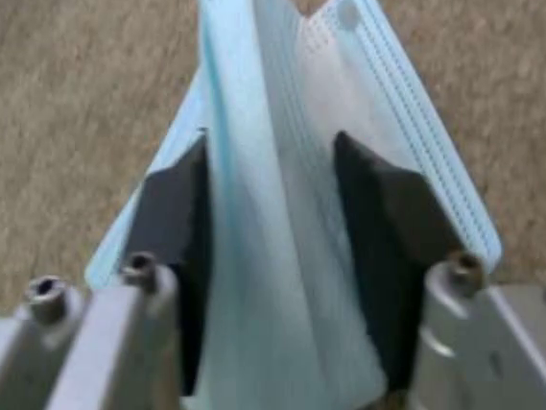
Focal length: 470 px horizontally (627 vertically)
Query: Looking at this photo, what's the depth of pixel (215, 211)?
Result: about 11.5cm
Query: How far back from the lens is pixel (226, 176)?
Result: about 11.7cm
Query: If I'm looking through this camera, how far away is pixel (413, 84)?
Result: about 13.3cm
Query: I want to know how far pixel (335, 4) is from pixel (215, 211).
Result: about 6.9cm
